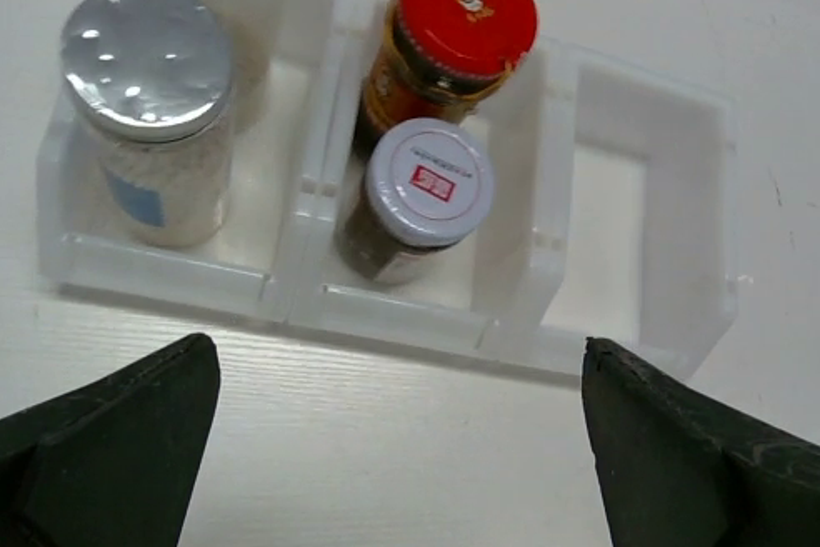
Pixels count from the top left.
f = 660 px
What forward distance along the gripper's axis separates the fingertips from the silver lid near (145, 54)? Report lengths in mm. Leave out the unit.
118
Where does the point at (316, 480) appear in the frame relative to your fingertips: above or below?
Below.
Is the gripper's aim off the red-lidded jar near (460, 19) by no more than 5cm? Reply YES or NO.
YES.
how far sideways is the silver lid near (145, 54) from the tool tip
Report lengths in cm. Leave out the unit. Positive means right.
-9.0
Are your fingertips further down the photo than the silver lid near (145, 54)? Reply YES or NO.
YES.
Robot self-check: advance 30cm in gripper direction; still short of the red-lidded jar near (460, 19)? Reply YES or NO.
NO.
